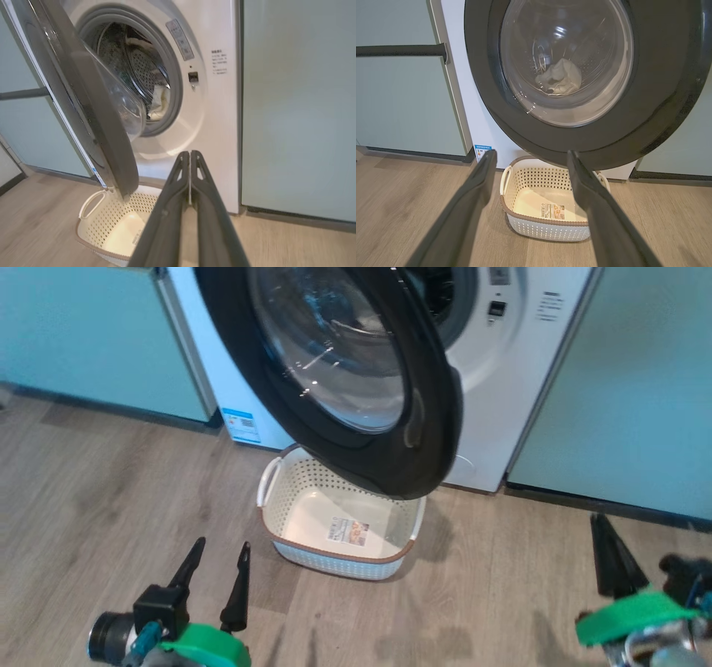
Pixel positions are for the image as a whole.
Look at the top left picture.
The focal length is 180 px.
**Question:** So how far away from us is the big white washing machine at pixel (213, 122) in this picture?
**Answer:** About 43.6 centimetres.

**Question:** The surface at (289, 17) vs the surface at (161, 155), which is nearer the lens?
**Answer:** The surface at (289, 17).

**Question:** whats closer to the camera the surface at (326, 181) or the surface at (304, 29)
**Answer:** The surface at (304, 29).

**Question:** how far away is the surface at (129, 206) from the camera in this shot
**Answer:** About 70.1 centimetres.

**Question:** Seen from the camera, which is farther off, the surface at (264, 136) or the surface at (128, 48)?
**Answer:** The surface at (128, 48).

